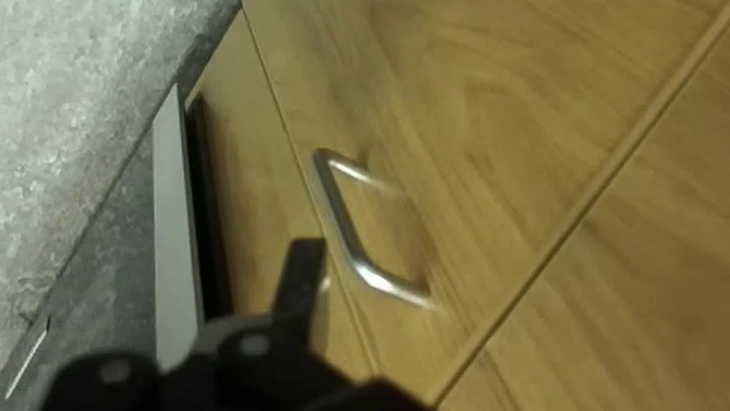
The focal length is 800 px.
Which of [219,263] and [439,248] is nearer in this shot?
[439,248]

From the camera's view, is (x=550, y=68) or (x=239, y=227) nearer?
(x=550, y=68)

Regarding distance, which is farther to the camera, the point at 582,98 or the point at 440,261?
the point at 440,261

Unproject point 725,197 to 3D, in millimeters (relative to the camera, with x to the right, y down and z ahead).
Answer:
(87, -2, 192)

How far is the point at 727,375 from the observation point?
17.2cm

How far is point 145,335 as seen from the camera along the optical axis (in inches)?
19.86

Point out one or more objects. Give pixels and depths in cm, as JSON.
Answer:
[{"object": "door panel", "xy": [532, 21], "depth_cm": 30.9}]

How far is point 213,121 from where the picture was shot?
0.661 m

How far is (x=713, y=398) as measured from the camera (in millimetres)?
172

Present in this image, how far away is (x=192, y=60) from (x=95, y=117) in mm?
124

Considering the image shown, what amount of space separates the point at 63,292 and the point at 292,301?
713 millimetres

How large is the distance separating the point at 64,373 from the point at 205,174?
50.1 centimetres

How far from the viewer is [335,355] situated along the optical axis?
339 millimetres

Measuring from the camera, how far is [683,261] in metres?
0.195

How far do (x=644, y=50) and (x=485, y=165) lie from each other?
7.3 centimetres

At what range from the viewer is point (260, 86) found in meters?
0.584

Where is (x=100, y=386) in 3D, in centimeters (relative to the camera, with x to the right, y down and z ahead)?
(-3.4, 2.4, 10.7)

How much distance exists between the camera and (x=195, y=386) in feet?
0.381
